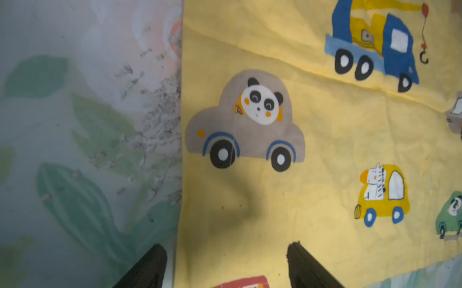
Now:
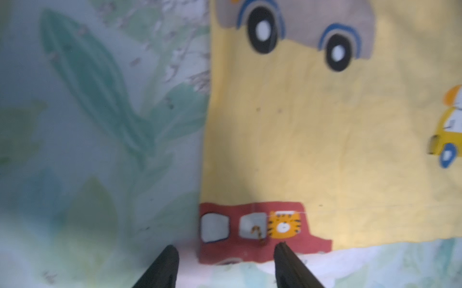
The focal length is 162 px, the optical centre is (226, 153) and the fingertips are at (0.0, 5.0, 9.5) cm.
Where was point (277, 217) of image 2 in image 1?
out of view
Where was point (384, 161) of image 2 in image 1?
[325, 228]
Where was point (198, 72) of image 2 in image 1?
[175, 190]
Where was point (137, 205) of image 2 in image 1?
out of view
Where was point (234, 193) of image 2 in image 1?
[205, 278]
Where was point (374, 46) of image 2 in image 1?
[305, 153]
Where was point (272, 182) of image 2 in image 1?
[238, 263]
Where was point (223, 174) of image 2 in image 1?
[195, 265]
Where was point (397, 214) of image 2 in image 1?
[342, 269]
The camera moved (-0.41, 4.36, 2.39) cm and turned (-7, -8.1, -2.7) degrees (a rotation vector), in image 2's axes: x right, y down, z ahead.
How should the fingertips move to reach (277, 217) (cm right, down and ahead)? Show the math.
Match in image 1: out of view, so can't triangulate
Estimated depth ≈ 9.9 cm
Right of the camera ≈ 3.1 cm
Down from the camera ≈ 3.7 cm
Offset = (right, down, depth) − fingertips = (3.1, 3.7, 9.9) − (0.0, 5.0, 9.5) = (3.1, -1.3, 0.4) cm
Between the fingers? maybe
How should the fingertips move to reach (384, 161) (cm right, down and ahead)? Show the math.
Match in image 1: (325, 228)
Lens distortion: small
Without the rotation = (325, 228) rotated by (7, 8.1, 2.7) degrees = (350, 216)
Disparity in y = 216 − 161 = 55 px
Pixels from centre = 216 − 153 = 63 px
Depth = (focal length × move down − pixels from centre × move ahead) / disparity = (162 × 4.36 − 63 × 2.39) / 55 = (706.32 − 150.57) / 55 = 555.75 / 55 = 10.1 cm
Right of the camera ≈ 10.0 cm
Down from the camera ≈ 0.4 cm
Offset = (right, down, depth) − fingertips = (10.0, 0.4, 10.1) − (0.0, 5.0, 9.5) = (10.0, -4.6, 0.6) cm
Between the fingers? no
